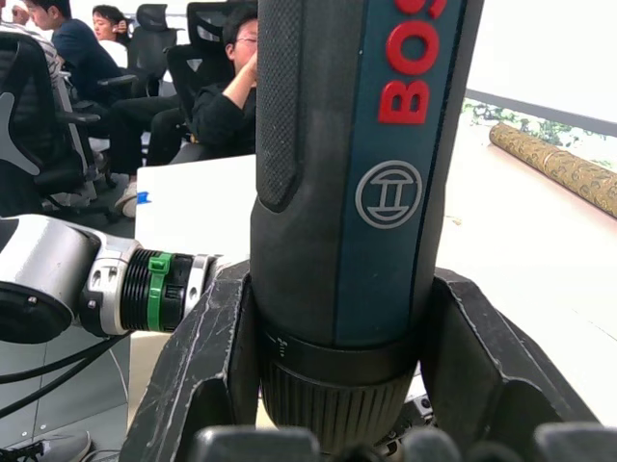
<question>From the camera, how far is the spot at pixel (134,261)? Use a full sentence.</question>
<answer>The depth of the spot at pixel (134,261) is 9.2 in.</answer>
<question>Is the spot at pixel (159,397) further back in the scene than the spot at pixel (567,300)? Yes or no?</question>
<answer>No</answer>
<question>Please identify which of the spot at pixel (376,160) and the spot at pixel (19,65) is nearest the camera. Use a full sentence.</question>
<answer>The nearer to the camera, of the spot at pixel (376,160) and the spot at pixel (19,65), is the spot at pixel (376,160).</answer>
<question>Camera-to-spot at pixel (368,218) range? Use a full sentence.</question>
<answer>The estimated depth of the spot at pixel (368,218) from the camera is 2.4 in.</answer>
